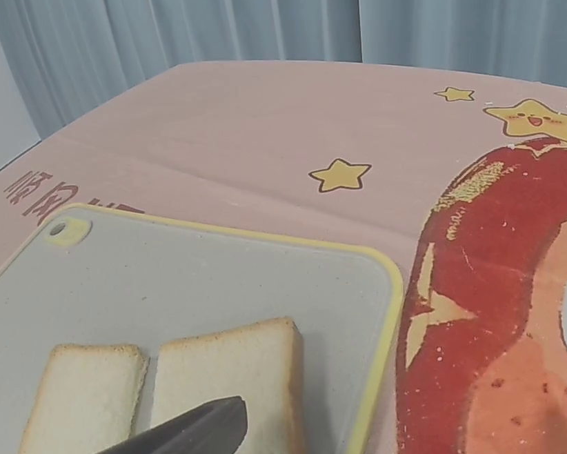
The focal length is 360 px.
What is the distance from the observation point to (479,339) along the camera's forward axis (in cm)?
11.4

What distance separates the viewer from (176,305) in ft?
0.55

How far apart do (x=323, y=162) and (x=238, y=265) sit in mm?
96

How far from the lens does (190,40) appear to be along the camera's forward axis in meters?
1.24

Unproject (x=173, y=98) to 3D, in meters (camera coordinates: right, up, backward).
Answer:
(-0.135, 0.147, -0.426)

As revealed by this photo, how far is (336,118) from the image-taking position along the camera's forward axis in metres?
0.29

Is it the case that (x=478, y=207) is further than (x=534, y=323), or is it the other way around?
(x=478, y=207)

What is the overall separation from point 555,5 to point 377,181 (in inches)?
28.61

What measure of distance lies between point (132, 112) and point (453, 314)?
1.387 feet

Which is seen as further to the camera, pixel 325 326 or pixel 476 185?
pixel 476 185

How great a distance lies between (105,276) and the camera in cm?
19.7

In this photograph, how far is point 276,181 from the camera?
9.05 inches

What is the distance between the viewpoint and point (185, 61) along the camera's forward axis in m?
1.34

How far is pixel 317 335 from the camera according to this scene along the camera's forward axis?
13.4 cm

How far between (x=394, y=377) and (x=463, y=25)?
84.3 centimetres

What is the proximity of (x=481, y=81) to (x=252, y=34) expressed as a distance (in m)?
0.95

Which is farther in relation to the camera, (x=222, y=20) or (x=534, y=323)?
(x=222, y=20)

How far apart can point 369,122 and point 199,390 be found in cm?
22.1

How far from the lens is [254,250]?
18.1 cm

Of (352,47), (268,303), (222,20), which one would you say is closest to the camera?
(268,303)

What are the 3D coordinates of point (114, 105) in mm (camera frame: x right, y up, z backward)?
(-230, 154, -473)

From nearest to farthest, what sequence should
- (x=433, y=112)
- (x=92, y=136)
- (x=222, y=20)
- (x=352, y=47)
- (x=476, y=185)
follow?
(x=476, y=185) < (x=433, y=112) < (x=92, y=136) < (x=352, y=47) < (x=222, y=20)

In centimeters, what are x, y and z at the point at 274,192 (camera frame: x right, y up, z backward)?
(-0.6, 2.1, -22.0)
